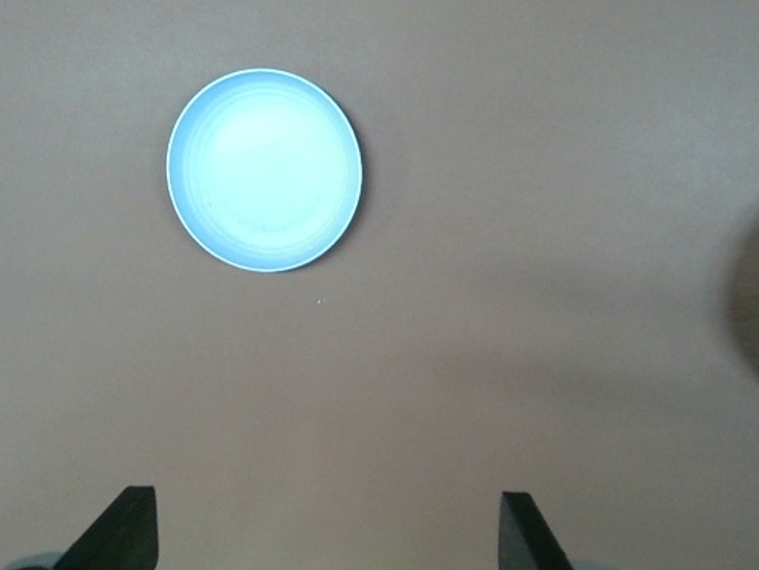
What's the blue plate at (x=265, y=169)'s width? I need it in m. Return JSON. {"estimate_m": 0.200}
For this image, determine the depth of the blue plate at (x=265, y=169). I need it in m. Return JSON. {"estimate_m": 0.603}
